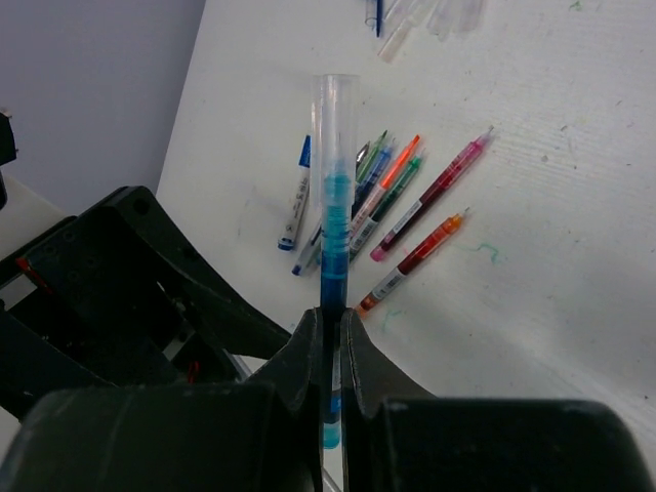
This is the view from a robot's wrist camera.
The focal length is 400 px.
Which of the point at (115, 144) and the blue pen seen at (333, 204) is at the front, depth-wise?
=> the blue pen seen at (333, 204)
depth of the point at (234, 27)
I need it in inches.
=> 19.8 in
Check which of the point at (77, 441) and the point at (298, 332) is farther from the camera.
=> the point at (298, 332)
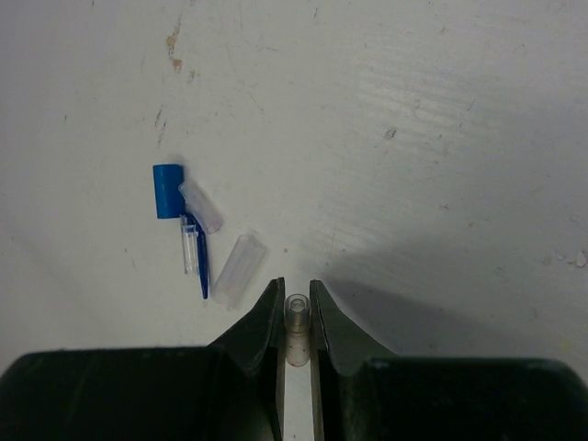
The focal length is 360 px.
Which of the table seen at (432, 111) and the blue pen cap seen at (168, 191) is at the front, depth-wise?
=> the table
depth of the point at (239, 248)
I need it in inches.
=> 7.5 in
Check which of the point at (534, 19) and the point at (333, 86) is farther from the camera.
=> the point at (333, 86)
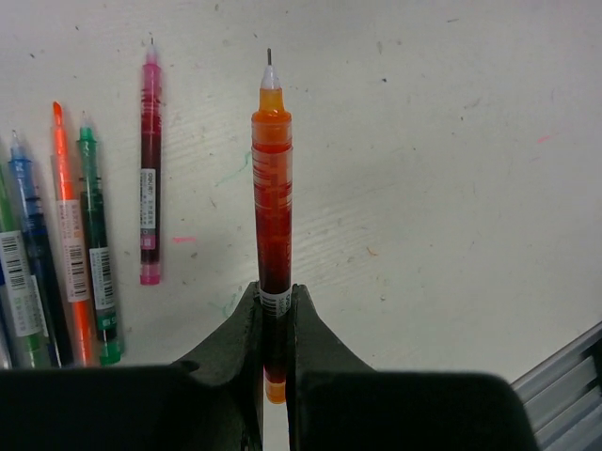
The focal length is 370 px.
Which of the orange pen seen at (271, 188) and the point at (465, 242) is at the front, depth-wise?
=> the orange pen seen at (271, 188)
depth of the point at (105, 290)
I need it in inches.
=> 7.0 in
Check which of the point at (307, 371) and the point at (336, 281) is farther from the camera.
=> the point at (336, 281)
